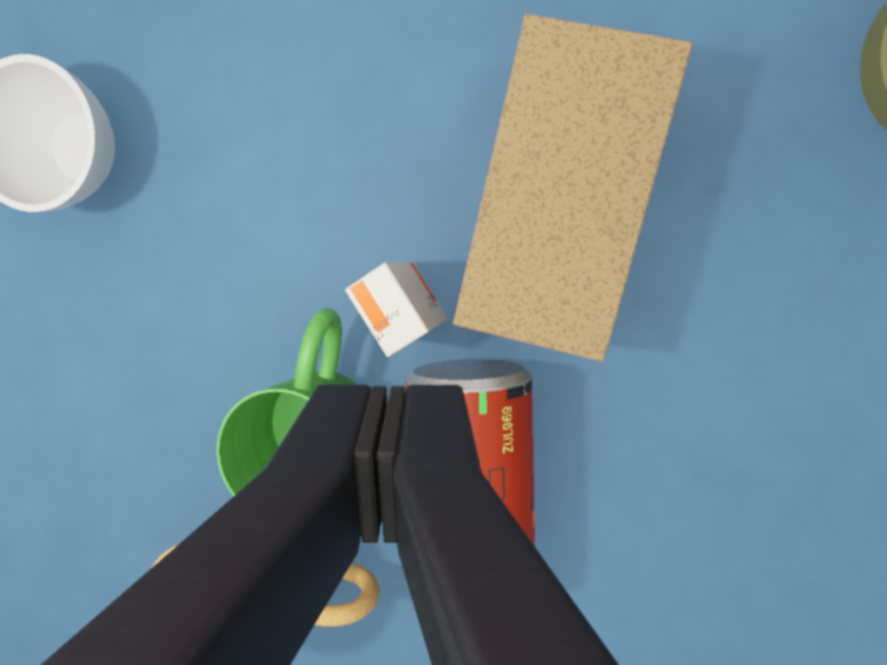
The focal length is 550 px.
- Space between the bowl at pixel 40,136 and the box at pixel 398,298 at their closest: 0.166 m
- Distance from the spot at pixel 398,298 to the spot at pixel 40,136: 0.264 m
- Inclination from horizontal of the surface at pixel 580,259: 0 deg
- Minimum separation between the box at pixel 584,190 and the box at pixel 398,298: 0.012 m
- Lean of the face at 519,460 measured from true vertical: 36 deg
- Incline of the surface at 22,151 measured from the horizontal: 56 deg
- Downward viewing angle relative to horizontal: 78 deg
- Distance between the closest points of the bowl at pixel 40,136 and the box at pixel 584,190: 0.217 m
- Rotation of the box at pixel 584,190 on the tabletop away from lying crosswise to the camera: 77 deg
